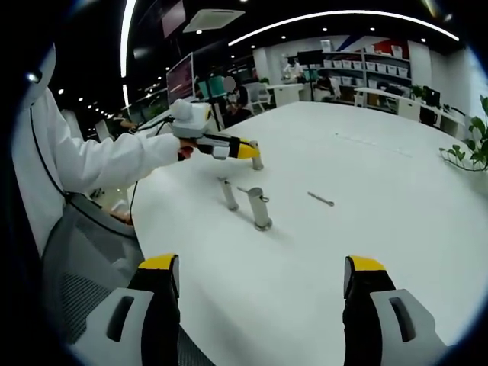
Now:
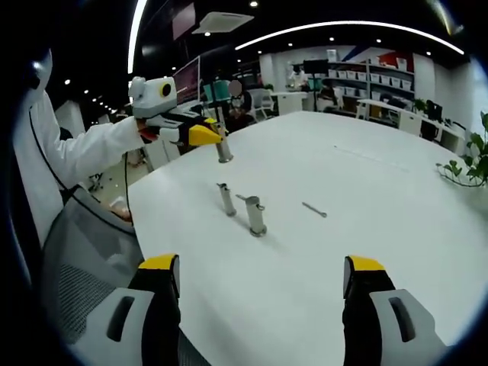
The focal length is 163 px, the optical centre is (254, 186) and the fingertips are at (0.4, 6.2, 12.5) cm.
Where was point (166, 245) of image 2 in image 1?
[168, 245]
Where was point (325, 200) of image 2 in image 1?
[331, 189]
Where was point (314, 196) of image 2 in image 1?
[319, 185]
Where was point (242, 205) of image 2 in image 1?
[244, 198]
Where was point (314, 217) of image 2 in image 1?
[320, 207]
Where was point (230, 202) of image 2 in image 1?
[232, 196]
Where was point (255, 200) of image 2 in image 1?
[258, 192]
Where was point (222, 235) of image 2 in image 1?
[225, 231]
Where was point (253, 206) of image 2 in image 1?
[256, 198]
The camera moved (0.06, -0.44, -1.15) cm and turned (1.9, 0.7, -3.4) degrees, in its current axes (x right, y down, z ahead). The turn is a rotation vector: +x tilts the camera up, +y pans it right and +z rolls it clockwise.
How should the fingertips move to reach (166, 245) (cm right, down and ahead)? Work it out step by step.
Same point in image 1: (168, 245)
Lens distortion: too large to triangulate
Depth: about 24.4 cm
Right of the camera: about -15.5 cm
Down from the camera: about 10.3 cm
Offset = (right, down, depth) - fingertips = (-15.5, 10.3, 24.4) - (0.4, 6.2, 12.5) = (-15.9, 4.1, 11.9) cm
Is that point where the fingertips would close? no
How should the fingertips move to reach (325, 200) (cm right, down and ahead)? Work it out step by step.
Same point in image 1: (331, 189)
Lens distortion: small
Without the rotation = (331, 189) rotated by (-1.9, -0.7, 3.4) degrees = (328, 199)
Shift in x = 328 - 325 = 3 px, too small to triangulate
Depth: about 28.4 cm
Right of the camera: about 13.5 cm
Down from the camera: about 2.6 cm
Offset = (right, down, depth) - fingertips = (13.5, 2.6, 28.4) - (0.4, 6.2, 12.5) = (13.1, -3.6, 15.9) cm
Is that point where the fingertips would close? no
